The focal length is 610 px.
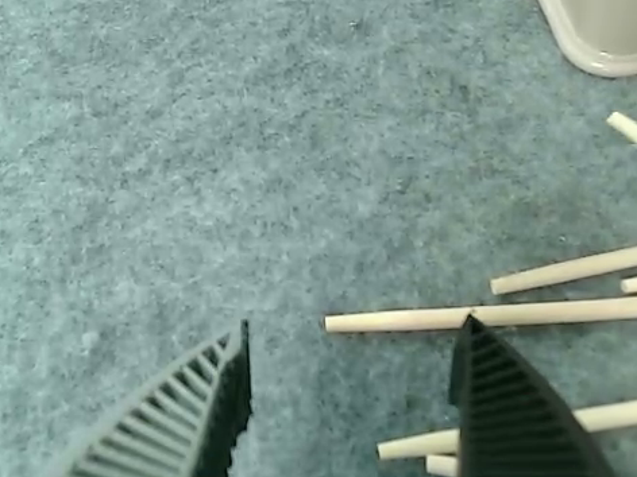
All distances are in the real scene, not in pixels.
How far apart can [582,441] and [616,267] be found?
0.076 m

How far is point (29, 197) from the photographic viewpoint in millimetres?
172

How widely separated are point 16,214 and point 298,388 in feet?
0.303

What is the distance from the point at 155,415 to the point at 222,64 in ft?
0.395

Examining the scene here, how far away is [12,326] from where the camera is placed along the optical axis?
0.159 m

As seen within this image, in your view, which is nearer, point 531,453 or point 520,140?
point 531,453

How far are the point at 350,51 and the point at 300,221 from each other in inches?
2.26

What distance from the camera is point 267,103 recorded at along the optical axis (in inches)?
7.11

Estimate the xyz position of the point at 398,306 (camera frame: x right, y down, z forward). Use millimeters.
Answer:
(21, 17, 159)

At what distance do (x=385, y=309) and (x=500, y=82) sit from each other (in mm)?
76

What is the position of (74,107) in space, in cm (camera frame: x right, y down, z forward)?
(-7.3, -4.0, 18.2)

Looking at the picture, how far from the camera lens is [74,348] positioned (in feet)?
0.517

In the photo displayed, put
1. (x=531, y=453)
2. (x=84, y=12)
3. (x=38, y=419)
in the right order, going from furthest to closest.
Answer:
1. (x=84, y=12)
2. (x=38, y=419)
3. (x=531, y=453)

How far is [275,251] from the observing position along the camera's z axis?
0.165 meters

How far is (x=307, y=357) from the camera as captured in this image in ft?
0.510

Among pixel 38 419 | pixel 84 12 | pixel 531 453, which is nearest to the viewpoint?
pixel 531 453

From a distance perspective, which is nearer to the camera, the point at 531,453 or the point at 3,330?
the point at 531,453

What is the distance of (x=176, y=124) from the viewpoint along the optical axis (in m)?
0.179

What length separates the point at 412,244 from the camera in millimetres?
164

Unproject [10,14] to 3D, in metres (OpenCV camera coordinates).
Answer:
(-0.100, -0.073, 0.195)

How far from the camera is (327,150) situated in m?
0.175

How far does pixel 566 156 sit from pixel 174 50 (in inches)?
4.71
